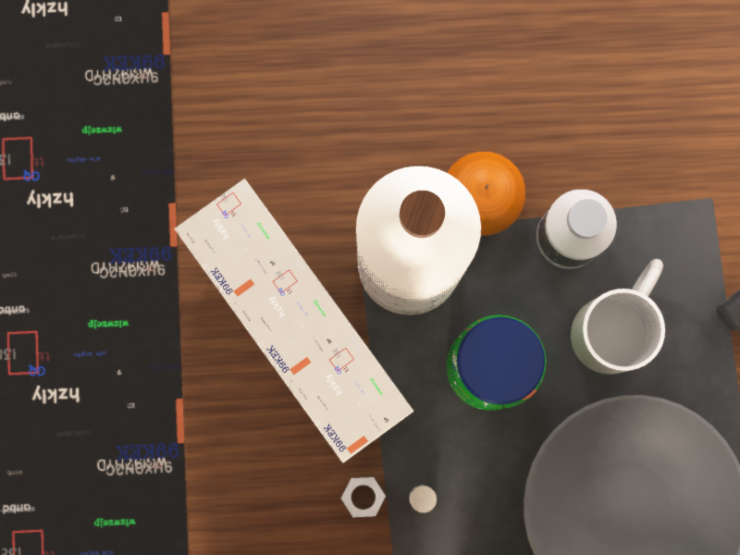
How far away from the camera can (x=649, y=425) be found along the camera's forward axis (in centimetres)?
131.7

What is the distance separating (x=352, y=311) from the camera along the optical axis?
4.417 ft

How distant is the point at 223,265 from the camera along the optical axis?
1072 mm

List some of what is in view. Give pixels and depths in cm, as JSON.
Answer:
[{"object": "nut", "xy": [371, 509], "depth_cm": 131.3}, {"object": "bottle", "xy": [415, 239], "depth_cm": 106.0}]

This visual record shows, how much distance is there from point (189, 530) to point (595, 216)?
42.7cm

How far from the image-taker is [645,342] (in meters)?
1.34

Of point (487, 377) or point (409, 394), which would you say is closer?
point (487, 377)

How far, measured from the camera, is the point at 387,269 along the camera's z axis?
110.4 centimetres

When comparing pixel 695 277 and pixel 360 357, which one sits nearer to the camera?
pixel 360 357

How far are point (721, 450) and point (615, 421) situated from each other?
0.09 metres

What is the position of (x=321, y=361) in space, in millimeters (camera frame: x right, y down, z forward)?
(-33, 56, 1066)

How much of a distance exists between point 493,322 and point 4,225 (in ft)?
4.10

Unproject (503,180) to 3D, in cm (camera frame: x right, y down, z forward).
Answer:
(10.9, -7.9, 129.5)

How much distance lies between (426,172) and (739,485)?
394 mm

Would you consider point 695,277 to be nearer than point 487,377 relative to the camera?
No

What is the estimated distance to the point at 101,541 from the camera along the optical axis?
2.26m

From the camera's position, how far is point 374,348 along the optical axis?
52.87 inches

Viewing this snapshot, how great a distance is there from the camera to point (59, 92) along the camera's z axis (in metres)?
2.32
